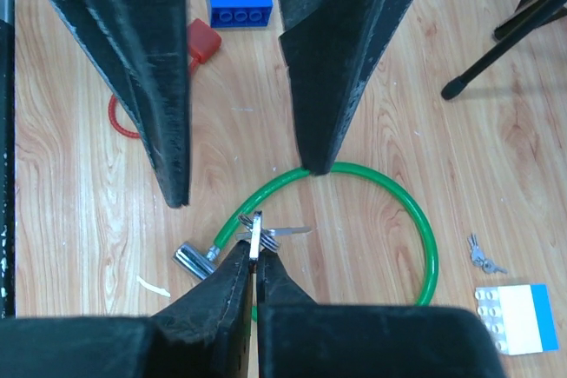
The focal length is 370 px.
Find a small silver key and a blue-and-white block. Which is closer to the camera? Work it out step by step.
Small silver key: at (477, 255), depth ≈ 40.2 cm
Blue-and-white block: at (513, 310), depth ≈ 36.3 cm
Depths: 36.3 < 40.2
Closer to the camera: blue-and-white block
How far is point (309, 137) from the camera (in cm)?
14.2
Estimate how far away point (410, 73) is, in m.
0.441
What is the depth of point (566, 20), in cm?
51.5
